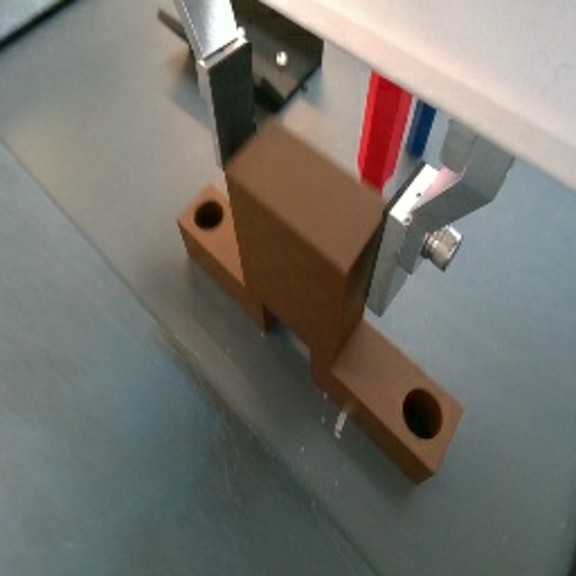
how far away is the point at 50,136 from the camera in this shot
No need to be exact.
0.30 metres
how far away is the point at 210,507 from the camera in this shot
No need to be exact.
0.14 metres
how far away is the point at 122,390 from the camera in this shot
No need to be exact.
0.17 metres
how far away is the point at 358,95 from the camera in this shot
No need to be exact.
0.31 metres
